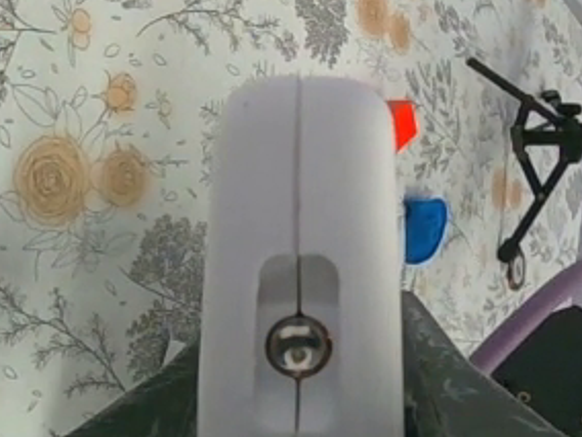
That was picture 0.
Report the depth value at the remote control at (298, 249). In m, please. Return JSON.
{"estimate_m": 0.074}
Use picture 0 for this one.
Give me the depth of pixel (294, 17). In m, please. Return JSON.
{"estimate_m": 0.521}
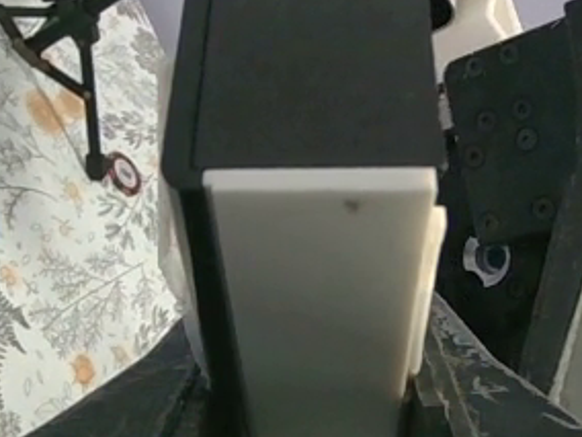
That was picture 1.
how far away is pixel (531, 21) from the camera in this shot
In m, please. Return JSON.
{"estimate_m": 0.815}
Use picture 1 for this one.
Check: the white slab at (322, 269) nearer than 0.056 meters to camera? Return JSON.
{"estimate": false}
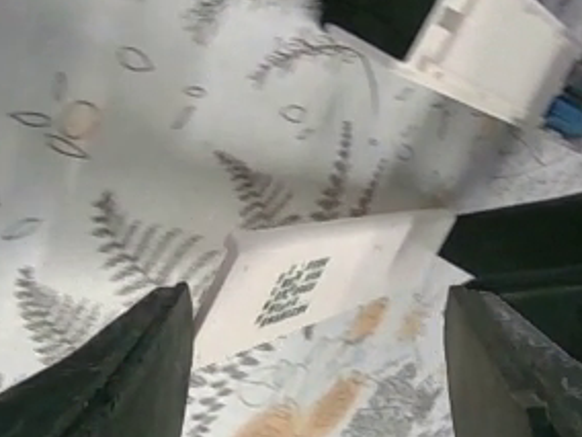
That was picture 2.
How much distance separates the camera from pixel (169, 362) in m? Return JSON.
{"estimate_m": 0.118}
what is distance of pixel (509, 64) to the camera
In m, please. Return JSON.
{"estimate_m": 0.207}
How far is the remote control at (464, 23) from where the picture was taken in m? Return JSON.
{"estimate_m": 0.180}
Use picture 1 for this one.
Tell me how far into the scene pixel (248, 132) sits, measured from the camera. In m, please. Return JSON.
{"estimate_m": 0.075}
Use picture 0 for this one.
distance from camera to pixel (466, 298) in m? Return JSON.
{"estimate_m": 0.744}
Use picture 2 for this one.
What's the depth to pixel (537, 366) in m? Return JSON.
{"estimate_m": 0.104}
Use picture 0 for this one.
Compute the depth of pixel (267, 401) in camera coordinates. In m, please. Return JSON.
{"estimate_m": 0.073}
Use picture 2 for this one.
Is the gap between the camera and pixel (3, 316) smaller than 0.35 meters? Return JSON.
{"estimate": true}
